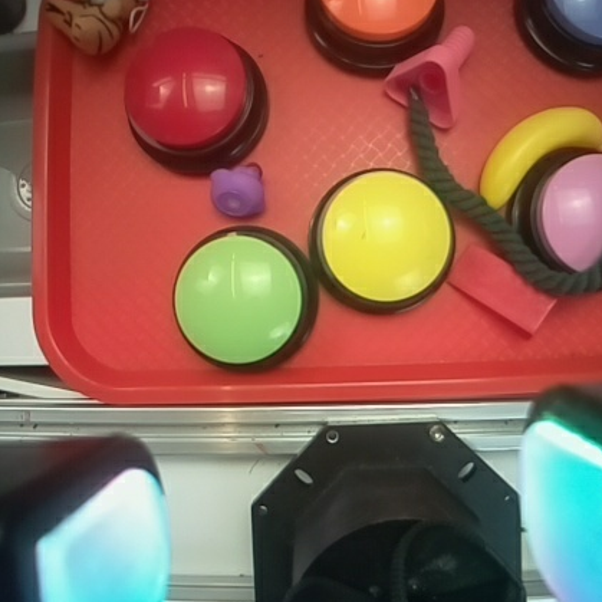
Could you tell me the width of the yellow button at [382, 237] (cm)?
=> 8.2 cm or so.
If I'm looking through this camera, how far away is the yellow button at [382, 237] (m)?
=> Depth: 0.257 m.
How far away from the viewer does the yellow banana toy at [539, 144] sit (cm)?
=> Maybe 26.9 cm.
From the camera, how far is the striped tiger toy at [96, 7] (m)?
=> Maybe 0.267 m.
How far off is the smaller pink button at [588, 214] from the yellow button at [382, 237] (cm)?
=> The distance is about 11.6 cm.
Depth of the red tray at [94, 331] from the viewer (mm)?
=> 288 mm or so.
